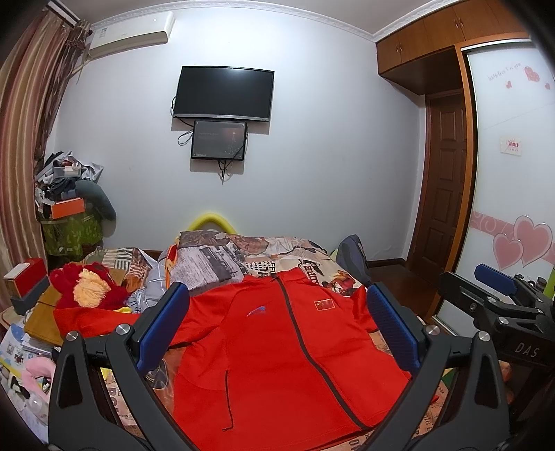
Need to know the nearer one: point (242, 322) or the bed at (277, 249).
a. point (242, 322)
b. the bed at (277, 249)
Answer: a.
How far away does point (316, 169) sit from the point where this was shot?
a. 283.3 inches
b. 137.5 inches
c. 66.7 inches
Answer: c.
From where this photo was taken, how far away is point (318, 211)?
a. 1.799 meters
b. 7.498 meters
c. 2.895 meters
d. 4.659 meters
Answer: a.
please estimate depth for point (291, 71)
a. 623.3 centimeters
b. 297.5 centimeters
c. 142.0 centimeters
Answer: c.
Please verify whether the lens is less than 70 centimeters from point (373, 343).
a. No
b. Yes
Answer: b.
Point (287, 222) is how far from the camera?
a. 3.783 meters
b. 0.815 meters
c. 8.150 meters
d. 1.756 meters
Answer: d.
